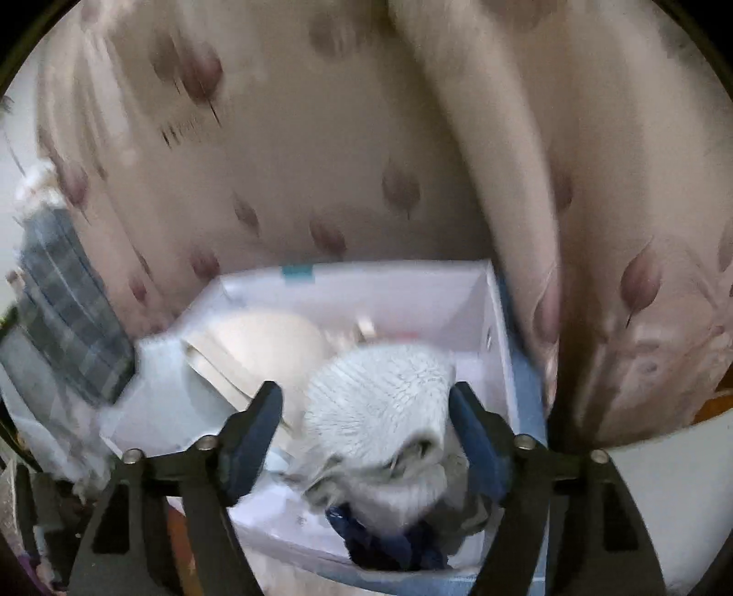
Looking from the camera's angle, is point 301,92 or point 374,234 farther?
point 374,234

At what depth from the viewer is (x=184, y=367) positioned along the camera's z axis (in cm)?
20.3

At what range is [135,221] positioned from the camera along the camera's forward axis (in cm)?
42.7

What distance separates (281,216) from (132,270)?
1.505 feet

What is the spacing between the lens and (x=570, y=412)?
0.398 m

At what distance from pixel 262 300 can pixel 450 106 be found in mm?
263

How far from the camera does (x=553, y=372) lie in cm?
26.3

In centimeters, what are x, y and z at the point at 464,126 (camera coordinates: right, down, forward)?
(7.2, -13.2, 16.1)

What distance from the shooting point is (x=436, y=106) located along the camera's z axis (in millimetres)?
249

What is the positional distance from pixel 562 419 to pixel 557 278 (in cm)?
39.4

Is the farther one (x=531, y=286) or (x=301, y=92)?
(x=301, y=92)

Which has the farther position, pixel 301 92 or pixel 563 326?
pixel 563 326

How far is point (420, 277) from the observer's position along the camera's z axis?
24.3 centimetres

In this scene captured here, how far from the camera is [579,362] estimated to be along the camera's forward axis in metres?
0.345

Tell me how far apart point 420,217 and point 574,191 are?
0.712 ft

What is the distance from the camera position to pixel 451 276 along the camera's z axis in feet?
0.768

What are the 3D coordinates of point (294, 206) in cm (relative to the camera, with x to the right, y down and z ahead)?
(-11.4, -17.2, 42.7)

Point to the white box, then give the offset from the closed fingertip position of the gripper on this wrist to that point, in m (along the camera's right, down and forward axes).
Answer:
(495, 321), offset (0.093, -0.030, 0.058)
